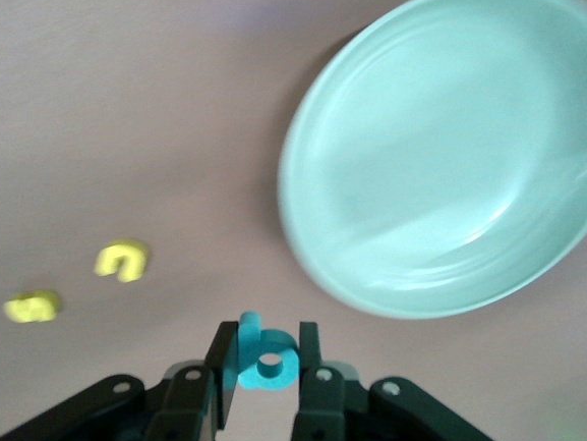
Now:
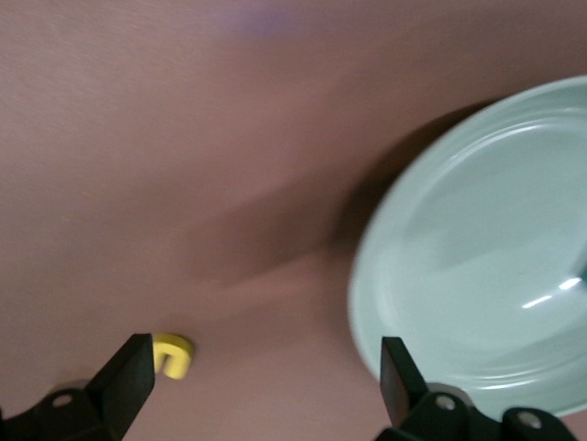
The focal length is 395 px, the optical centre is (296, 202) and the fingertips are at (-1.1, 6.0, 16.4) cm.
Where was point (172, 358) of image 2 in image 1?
[128, 259]
